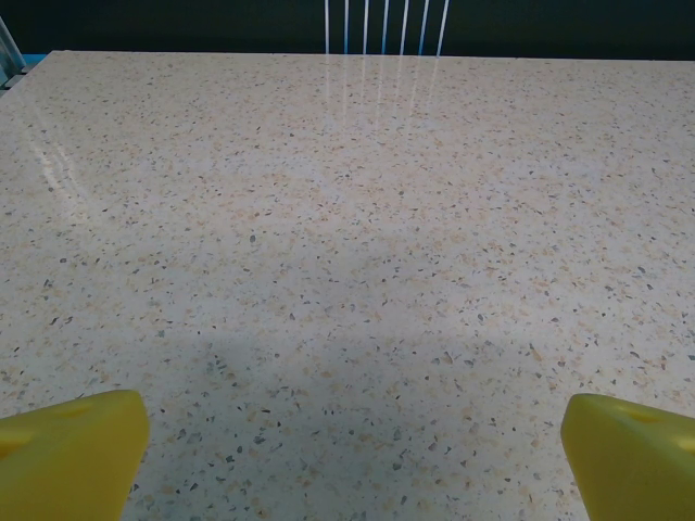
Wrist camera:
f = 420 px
> How much distance separates the camera from the point at <466, 161>?
It's 288 mm away.
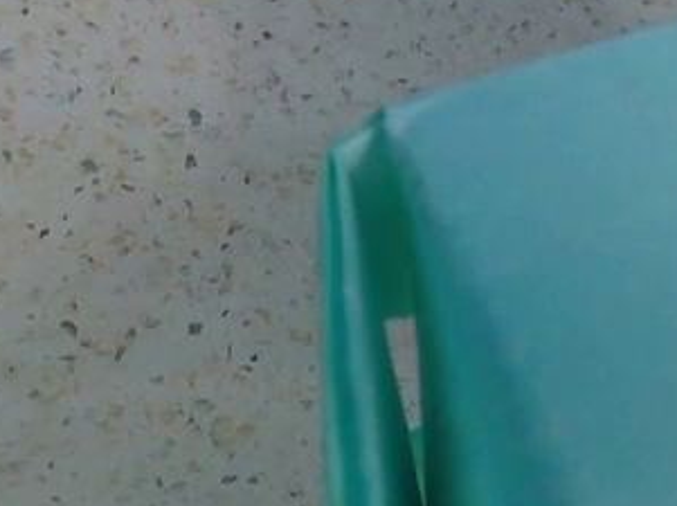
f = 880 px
> How much distance separates the camera from the point at <250, 318>?
It's 200 mm away.
